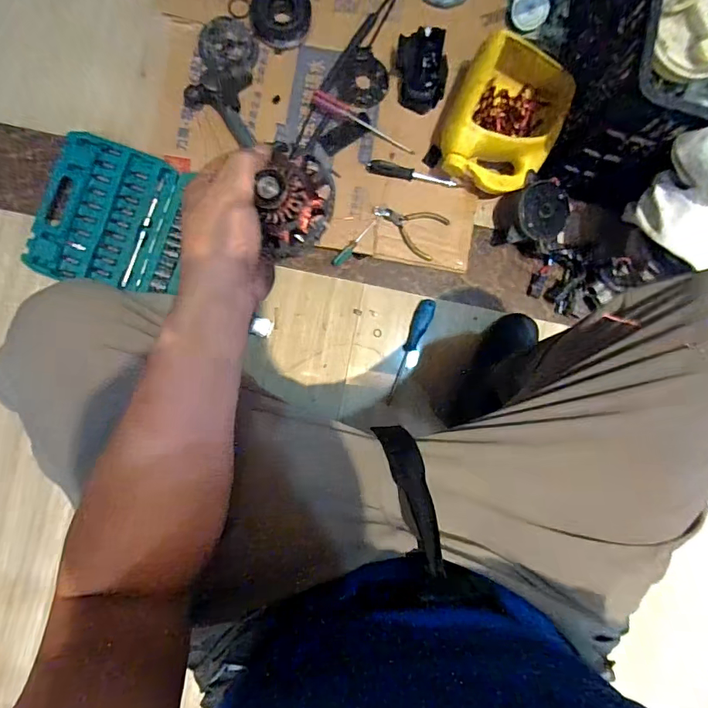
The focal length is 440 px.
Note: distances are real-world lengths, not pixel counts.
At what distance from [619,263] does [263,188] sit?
2.128ft

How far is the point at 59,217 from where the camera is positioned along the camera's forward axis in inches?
29.94

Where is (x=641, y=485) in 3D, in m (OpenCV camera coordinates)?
(0.238, 0.108, 0.363)

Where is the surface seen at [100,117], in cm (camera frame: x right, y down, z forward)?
(-44.7, -41.9, 77.6)

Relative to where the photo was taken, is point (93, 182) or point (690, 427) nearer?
point (690, 427)

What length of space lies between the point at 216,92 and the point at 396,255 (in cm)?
42.4

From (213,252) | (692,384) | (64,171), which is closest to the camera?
(213,252)

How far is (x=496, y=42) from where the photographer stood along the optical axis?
0.687 metres

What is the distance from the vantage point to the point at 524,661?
31.3 centimetres

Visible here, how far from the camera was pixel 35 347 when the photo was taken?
0.340m

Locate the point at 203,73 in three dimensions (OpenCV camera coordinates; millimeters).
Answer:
(-266, -497, 776)

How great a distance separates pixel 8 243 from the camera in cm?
76.0

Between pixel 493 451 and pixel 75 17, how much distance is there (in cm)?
103.1

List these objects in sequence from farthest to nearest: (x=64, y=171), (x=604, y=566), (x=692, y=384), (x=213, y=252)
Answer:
1. (x=64, y=171)
2. (x=604, y=566)
3. (x=692, y=384)
4. (x=213, y=252)

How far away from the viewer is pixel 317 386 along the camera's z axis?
821mm

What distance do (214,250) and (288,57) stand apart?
0.706m

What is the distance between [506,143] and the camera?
0.719 m

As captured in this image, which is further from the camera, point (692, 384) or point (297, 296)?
point (297, 296)

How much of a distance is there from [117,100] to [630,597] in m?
1.011

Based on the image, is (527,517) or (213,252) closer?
(213,252)

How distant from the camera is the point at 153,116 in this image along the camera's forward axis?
0.774m

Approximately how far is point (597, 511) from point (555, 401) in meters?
0.099

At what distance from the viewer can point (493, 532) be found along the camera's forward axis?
1.341 ft
